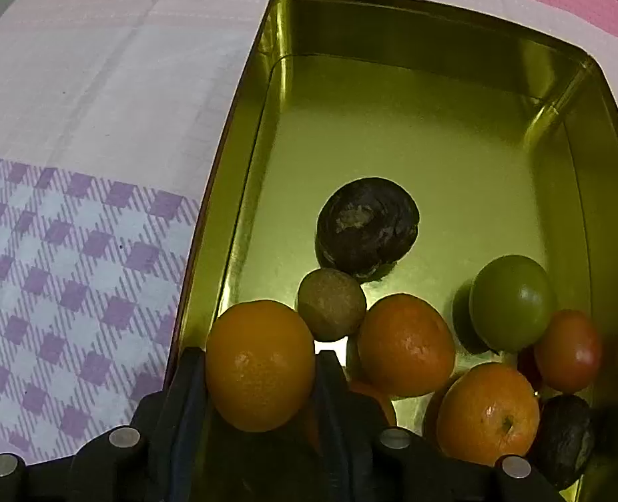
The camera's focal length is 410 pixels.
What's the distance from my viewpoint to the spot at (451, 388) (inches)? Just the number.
5
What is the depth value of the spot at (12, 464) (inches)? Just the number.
2
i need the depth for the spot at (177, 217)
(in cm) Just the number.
17
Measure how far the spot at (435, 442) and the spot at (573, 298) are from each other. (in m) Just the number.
0.09
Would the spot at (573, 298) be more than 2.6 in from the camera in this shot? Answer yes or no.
yes
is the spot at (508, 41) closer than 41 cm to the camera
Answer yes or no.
yes
